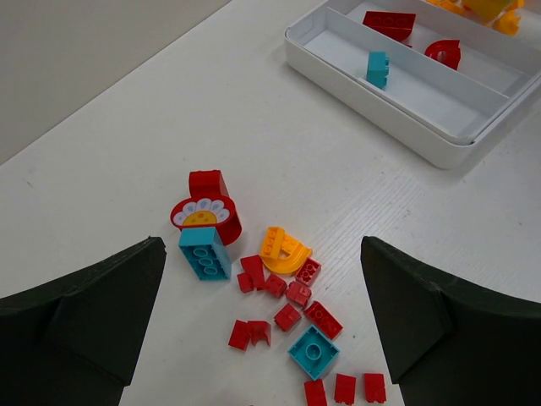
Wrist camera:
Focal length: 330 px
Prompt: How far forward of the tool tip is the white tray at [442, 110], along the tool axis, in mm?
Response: 239 mm

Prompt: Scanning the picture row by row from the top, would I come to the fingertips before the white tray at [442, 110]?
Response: no

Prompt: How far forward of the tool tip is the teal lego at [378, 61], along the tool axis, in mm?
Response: 288 mm

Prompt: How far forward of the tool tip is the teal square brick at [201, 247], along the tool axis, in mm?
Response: 76 mm

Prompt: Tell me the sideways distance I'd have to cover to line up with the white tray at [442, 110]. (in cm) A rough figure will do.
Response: right by 20 cm

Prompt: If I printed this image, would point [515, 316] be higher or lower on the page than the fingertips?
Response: lower

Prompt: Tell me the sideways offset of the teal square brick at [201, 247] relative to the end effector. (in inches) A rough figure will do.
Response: left by 2 in

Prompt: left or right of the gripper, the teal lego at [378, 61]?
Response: right

